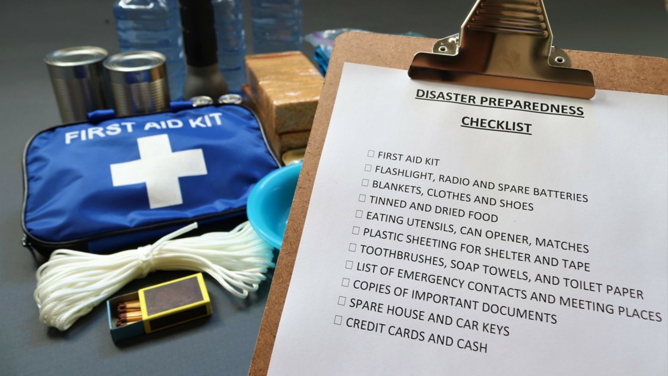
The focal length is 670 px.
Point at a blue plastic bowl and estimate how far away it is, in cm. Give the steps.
Location: (272, 203)
Edge pixels: (262, 238), (284, 167)
Span in pixels = sqrt((284 - 262)^2 + (238 - 167)^2) = 74 px
Actual span ≈ 6.1 cm
Distance from the camera = focal length * actual span / span in pixels = 670 * 6.1 / 74 = 55.2 cm
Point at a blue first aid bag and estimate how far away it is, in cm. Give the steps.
Location: (140, 176)
Edge pixels: (23, 204), (268, 146)
Span in pixels = sqrt((268 - 23)^2 + (204 - 146)^2) = 252 px
Actual span ≈ 21.5 cm
Distance from the camera = focal length * actual span / span in pixels = 670 * 21.5 / 252 = 57.2 cm
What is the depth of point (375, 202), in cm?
34.7
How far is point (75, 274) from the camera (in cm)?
49.6
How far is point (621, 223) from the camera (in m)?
0.336
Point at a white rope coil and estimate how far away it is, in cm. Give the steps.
Location: (167, 253)
Edge pixels: (35, 290), (271, 248)
Span in pixels = sqrt((271 - 35)^2 + (290 - 248)^2) = 240 px
Actual span ≈ 18.5 cm
Distance from the camera = focal length * actual span / span in pixels = 670 * 18.5 / 240 = 51.6 cm
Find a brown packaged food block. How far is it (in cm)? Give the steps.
Location: (284, 89)
Edge pixels: (266, 53), (305, 129)
Span in pixels = sqrt((305 - 266)^2 + (129 - 53)^2) = 85 px
Actual span ≈ 8.7 cm
Distance from the camera = focal length * actual span / span in pixels = 670 * 8.7 / 85 = 68.6 cm
